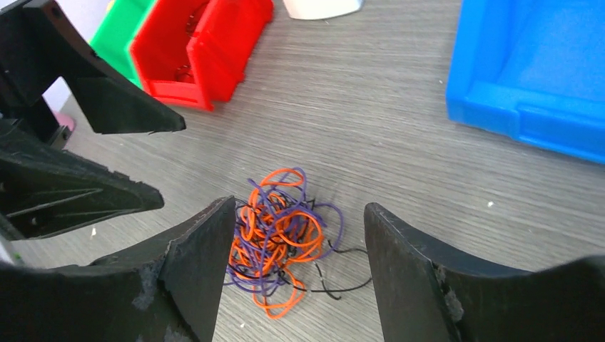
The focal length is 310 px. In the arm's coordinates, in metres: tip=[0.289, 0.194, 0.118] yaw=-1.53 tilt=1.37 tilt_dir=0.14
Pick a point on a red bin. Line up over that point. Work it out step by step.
Red bin: pixel (194, 42)
Where the gripper would land: (363, 249)
Error right in the image ≈ -0.126 m
Error up in the image ≈ 0.195 m
Image right, in the arm's axes = (cos(yaw), sin(yaw)) = (cos(-1.53), sin(-1.53)) = (0.041, -0.999)
Image up, in the arm's axes = (-sin(yaw), cos(yaw)) = (0.999, 0.041)
Move = error right × image right + error up × image up = -0.126 × (0.041, -0.999) + 0.195 × (0.999, 0.041) = (0.190, 0.134) m
Goal = tip + move = (0.289, 0.194) + (0.190, 0.134) = (0.479, 0.328) m
Distance to move = √(0.190² + 0.134²) = 0.232 m
Already lined up (within 0.02 m)? 0.232 ≥ 0.02, so no
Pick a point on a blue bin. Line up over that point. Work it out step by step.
Blue bin: pixel (509, 62)
Where the gripper would land: (363, 249)
Error right in the image ≈ 0.127 m
Error up in the image ≈ 0.125 m
Image right, in the arm's axes = (cos(yaw), sin(yaw)) = (cos(-1.53), sin(-1.53)) = (0.041, -0.999)
Image up, in the arm's axes = (-sin(yaw), cos(yaw)) = (0.999, 0.041)
Move = error right × image right + error up × image up = 0.127 × (0.041, -0.999) + 0.125 × (0.999, 0.041) = (0.130, -0.122) m
Goal = tip + move = (0.289, 0.194) + (0.130, -0.122) = (0.419, 0.072) m
Distance to move = √(0.130² + (-0.122)²) = 0.178 m
Already lined up (within 0.02 m)? 0.178 ≥ 0.02, so no
